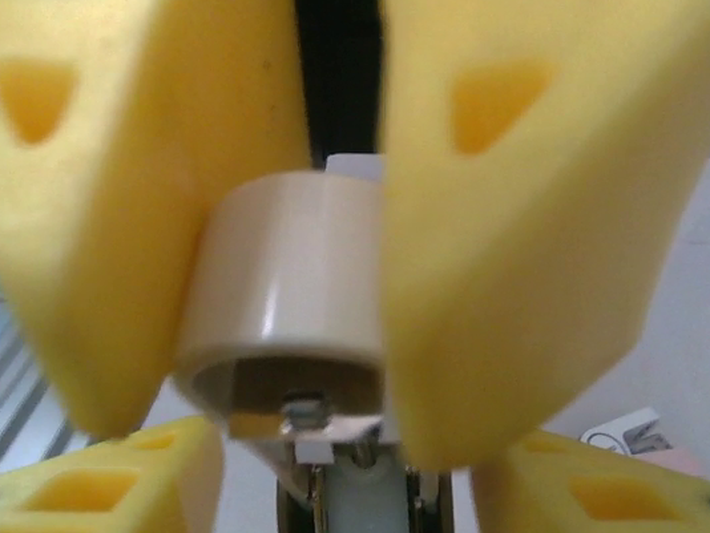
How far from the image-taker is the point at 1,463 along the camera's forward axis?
26.4 centimetres

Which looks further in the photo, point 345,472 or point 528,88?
point 345,472

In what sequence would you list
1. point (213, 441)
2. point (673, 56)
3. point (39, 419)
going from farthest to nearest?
point (39, 419) → point (213, 441) → point (673, 56)

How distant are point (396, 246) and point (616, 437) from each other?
0.305 meters

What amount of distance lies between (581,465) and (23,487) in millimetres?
73

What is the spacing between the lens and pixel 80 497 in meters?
0.071

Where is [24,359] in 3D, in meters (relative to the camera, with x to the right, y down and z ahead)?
(-0.202, 0.057, 0.313)

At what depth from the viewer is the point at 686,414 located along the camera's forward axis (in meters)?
0.333

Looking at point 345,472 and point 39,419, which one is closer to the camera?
point 345,472

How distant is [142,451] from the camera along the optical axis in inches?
2.95

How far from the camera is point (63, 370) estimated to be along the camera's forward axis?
2.8 cm

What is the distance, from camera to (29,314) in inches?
0.99

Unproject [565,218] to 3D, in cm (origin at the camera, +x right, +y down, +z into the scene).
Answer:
(1.0, -0.2, 2.6)

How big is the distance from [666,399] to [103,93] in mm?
390

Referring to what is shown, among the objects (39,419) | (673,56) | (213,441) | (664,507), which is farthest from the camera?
(39,419)

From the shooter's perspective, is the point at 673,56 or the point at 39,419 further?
the point at 39,419

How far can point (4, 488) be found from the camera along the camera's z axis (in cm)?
6.4

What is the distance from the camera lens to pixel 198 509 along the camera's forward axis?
0.081m

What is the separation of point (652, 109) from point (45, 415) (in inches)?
13.16

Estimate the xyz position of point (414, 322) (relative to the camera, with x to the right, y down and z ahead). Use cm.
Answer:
(0.3, 0.3, 2.5)

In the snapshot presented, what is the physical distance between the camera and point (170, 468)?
2.76 inches

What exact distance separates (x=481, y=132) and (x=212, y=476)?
0.263ft

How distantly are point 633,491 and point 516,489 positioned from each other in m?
0.015
